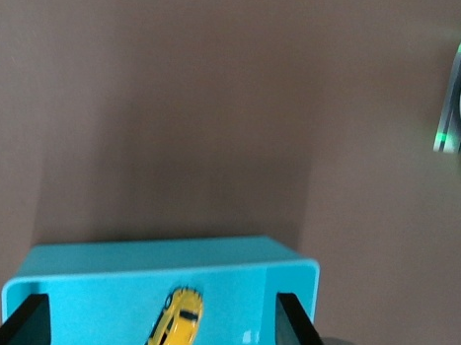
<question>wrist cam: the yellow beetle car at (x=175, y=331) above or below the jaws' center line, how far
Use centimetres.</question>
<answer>down by 17cm</answer>
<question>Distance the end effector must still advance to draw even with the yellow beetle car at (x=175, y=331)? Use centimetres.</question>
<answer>~27cm</answer>
